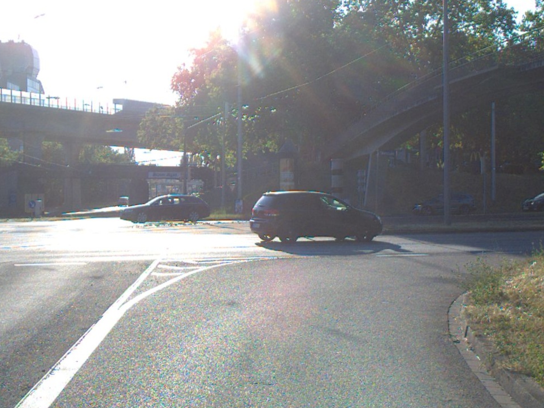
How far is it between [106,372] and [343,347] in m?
2.59

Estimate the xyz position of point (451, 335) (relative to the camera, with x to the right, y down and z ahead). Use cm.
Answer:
(198, 138, 1014)

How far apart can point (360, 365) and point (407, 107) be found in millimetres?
49107

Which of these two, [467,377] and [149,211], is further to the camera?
[149,211]

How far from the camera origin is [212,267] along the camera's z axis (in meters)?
18.6

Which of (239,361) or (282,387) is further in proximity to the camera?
(239,361)

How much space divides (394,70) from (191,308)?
67.7 meters

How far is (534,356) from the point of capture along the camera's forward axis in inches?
286

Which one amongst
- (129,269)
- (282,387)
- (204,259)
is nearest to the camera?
(282,387)

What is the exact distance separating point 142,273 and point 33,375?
9.68 m

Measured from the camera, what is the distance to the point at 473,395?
7150 mm

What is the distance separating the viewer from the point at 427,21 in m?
73.2

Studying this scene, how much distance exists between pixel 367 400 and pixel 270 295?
6890 mm

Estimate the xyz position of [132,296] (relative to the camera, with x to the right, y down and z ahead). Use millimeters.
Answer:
(-2063, 1301, 13429)

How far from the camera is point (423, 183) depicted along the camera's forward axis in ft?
250

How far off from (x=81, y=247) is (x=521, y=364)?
18.3 meters

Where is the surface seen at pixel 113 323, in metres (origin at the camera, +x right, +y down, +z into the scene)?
(-1.86, 1.33, 10.62)

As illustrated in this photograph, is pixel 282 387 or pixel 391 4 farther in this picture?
pixel 391 4

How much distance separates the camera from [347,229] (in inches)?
1085

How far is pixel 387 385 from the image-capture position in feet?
24.6

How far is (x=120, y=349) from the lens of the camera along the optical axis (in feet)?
29.1

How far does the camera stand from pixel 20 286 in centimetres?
1478

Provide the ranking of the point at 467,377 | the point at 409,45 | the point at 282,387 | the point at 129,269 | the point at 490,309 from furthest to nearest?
the point at 409,45
the point at 129,269
the point at 490,309
the point at 467,377
the point at 282,387
